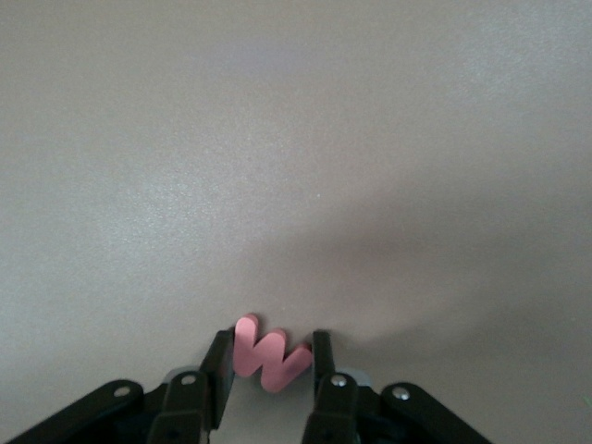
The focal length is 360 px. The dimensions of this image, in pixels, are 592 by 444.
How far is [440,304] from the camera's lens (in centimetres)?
15.4

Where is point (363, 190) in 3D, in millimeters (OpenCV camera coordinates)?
(28, -15, 156)

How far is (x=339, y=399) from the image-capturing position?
108 mm

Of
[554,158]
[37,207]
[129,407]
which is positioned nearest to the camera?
[129,407]

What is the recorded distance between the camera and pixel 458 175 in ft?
0.50

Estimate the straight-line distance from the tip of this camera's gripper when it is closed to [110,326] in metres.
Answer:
0.08

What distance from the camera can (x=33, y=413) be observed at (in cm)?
17.1

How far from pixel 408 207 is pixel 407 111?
4.2cm

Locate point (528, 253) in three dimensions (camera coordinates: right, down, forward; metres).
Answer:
(0.098, 0.013, 0.151)

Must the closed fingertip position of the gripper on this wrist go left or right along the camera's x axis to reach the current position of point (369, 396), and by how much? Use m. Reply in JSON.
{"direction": "right", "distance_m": 0.034}

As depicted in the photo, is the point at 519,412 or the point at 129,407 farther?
the point at 519,412

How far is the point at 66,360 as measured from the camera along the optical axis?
169 millimetres

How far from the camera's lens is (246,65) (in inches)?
6.31

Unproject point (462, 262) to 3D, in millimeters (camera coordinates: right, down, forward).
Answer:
(70, 17, 153)

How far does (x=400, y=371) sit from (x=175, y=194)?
12.8 cm

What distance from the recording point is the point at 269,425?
16.1cm

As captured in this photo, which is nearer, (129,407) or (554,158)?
(129,407)

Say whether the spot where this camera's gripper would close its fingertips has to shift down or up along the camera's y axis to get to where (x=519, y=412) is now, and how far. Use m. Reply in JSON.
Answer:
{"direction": "down", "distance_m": 0.021}

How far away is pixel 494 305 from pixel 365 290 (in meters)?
0.06

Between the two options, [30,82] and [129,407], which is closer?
[129,407]

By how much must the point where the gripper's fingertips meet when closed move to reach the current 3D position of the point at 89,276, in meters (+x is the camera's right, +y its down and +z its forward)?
(-0.088, -0.035, 0.004)

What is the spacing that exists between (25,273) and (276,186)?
0.421 ft

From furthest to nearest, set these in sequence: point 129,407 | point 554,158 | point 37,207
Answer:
point 37,207 → point 554,158 → point 129,407

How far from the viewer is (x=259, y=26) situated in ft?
0.52

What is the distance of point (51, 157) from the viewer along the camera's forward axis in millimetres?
169

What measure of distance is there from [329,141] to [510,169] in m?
0.08
